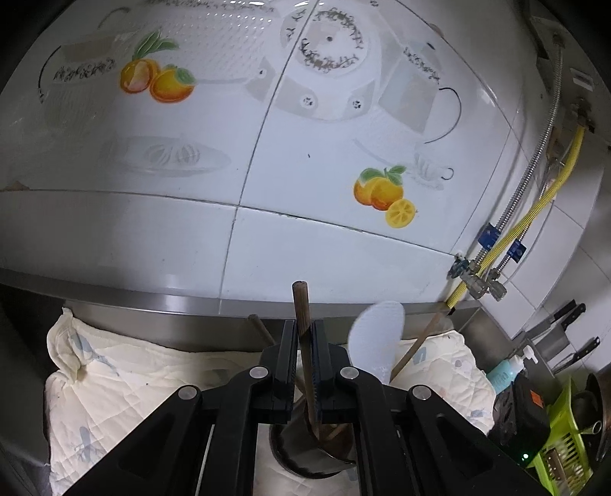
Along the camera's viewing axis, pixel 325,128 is 17.0 centimeters out.
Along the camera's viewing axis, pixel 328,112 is 16.1 centimeters out.
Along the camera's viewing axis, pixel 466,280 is 34.3 centimeters out.
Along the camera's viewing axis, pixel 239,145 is 15.9 centimeters out.
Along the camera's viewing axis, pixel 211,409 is 6.5 centimeters out.
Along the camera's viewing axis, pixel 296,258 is 24.6 centimeters out.
